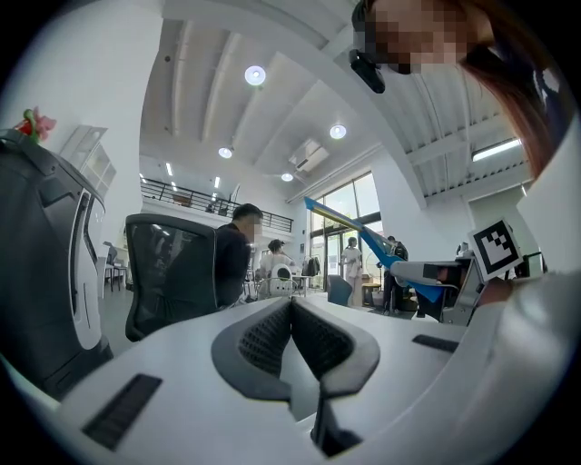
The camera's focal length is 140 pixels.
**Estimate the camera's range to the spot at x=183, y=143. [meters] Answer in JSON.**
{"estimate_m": 4.685}

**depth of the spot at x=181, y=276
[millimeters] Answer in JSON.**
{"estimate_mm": 458}

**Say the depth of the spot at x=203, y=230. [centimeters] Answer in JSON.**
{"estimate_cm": 46.3}

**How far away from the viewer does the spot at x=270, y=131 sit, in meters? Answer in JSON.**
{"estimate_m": 4.626}

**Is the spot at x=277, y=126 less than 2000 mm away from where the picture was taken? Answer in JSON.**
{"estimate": false}

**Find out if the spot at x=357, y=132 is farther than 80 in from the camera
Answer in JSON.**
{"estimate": true}

